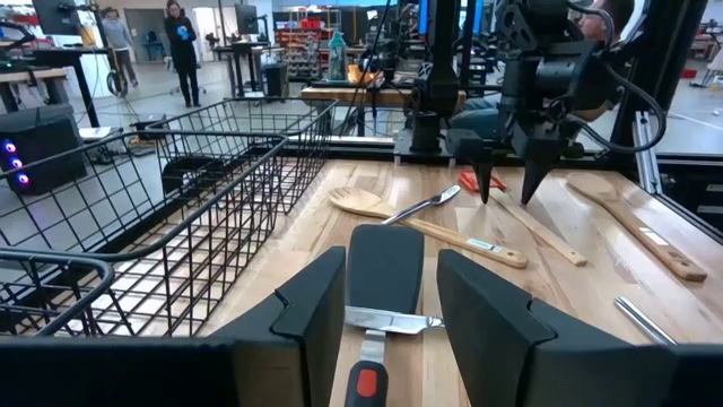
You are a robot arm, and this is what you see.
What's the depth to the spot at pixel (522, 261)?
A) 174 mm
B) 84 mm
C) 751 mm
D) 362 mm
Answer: D
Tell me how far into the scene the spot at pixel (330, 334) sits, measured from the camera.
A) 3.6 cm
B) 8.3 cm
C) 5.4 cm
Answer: B
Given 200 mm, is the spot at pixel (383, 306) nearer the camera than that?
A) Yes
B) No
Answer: B
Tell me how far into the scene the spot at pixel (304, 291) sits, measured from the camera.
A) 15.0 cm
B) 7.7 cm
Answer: B
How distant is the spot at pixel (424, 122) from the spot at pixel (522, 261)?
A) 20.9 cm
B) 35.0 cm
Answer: B
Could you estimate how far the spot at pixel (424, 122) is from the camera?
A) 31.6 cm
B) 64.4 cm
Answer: B
